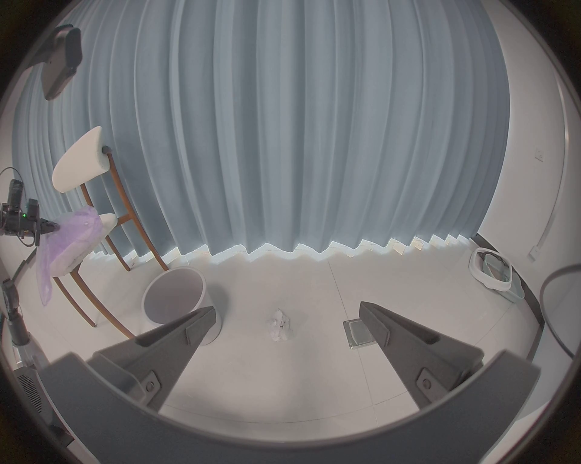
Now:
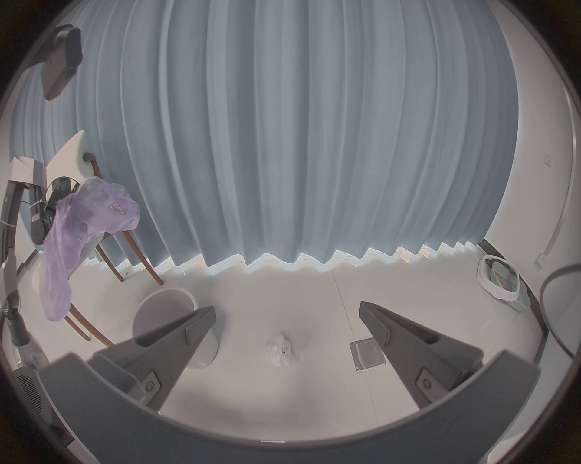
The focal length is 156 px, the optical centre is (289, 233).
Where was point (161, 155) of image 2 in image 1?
[172, 152]
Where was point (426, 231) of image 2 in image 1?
[416, 224]
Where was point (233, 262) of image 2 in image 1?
[235, 252]
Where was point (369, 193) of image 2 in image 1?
[360, 187]
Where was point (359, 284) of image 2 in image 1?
[353, 271]
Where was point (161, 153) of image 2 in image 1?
[172, 150]
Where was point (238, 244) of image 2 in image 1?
[241, 235]
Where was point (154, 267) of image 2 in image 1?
[161, 256]
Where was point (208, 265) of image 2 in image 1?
[212, 253]
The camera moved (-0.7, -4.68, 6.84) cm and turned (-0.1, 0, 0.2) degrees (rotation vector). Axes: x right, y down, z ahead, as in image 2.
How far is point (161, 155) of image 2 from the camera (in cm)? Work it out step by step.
Match in image 1: (172, 152)
Lens distortion: too large to triangulate
Depth ≈ 48.0 cm
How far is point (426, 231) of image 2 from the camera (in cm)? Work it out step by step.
Match in image 1: (416, 224)
Lens distortion: too large to triangulate
Depth ≈ 64.1 cm
